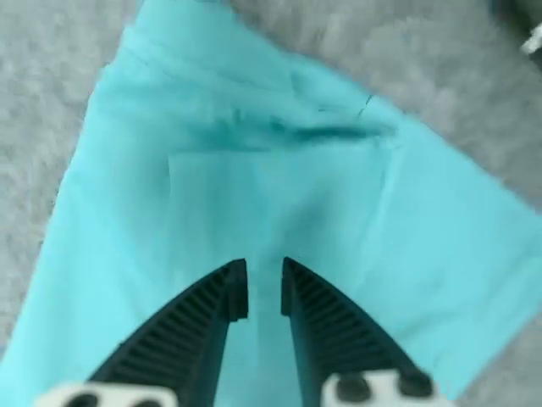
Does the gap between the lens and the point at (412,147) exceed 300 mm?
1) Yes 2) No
2
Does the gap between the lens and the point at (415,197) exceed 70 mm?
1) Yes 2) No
1
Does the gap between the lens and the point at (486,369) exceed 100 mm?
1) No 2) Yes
2
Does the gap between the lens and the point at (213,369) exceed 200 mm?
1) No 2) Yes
1
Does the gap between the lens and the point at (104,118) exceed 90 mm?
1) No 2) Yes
2
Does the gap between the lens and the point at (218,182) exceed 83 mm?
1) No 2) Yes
2
